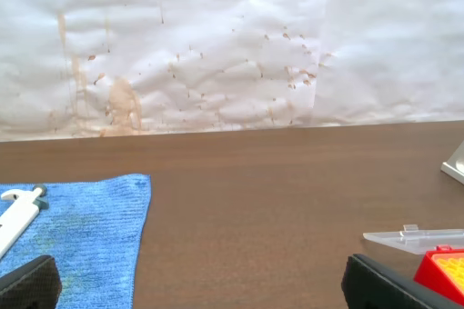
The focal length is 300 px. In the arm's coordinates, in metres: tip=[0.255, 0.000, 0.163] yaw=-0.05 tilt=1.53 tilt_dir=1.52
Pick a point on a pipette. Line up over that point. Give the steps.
Pipette: pixel (0, 238)
Going straight down, the gripper lands: below the image
Gap right in the image ≈ -0.230 m
Gap up in the image ≈ 0.165 m
Image right, in the arm's axes = (cos(yaw), sin(yaw)) = (cos(-0.05), sin(-0.05)) = (0.999, -0.050)
Image up, in the arm's axes = (-sin(yaw), cos(yaw)) = (0.050, 0.999)
Move = gap right · image right + gap up · image up = -0.230 · (0.999, -0.050) + 0.165 · (0.050, 0.999) = (-0.222, 0.176) m
Goal = tip + move = (0.255, 0.000) + (-0.222, 0.176) = (0.033, 0.176) m
Distance to move = √((-0.222)² + 0.176²) = 0.283 m
Already lined up (within 0.02 m)? 0.283 ≥ 0.02, so no
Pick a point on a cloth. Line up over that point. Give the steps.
Cloth: pixel (105, 237)
Going straight down, the gripper lands: below the image
Gap right in the image ≈ -0.117 m
Gap up in the image ≈ 0.185 m
Image right, in the arm's axes = (cos(yaw), sin(yaw)) = (cos(-0.05), sin(-0.05)) = (0.999, -0.050)
Image up, in the arm's axes = (-sin(yaw), cos(yaw)) = (0.050, 0.999)
Move = gap right · image right + gap up · image up = -0.117 · (0.999, -0.050) + 0.185 · (0.050, 0.999) = (-0.108, 0.191) m
Goal = tip + move = (0.255, 0.000) + (-0.108, 0.191) = (0.147, 0.191) m
Distance to move = √((-0.108)² + 0.191²) = 0.219 m
Already lined up (within 0.02 m)? 0.219 ≥ 0.02, so no
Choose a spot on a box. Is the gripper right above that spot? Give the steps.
Box: pixel (459, 272)
Going straight down, the gripper lands: below the image
Gap right in the image ≈ 0.196 m
Gap up in the image ≈ 0.101 m
Image right, in the arm's axes = (cos(yaw), sin(yaw)) = (cos(-0.05), sin(-0.05)) = (0.999, -0.050)
Image up, in the arm's axes = (-sin(yaw), cos(yaw)) = (0.050, 0.999)
Move = gap right · image right + gap up · image up = 0.196 · (0.999, -0.050) + 0.101 · (0.050, 0.999) = (0.201, 0.091) m
Goal = tip + move = (0.255, 0.000) + (0.201, 0.091) = (0.456, 0.091) m
Distance to move = √(0.201² + 0.091²) = 0.221 m
Lined up (within 0.02 m)? 0.221 ≥ 0.02, so no
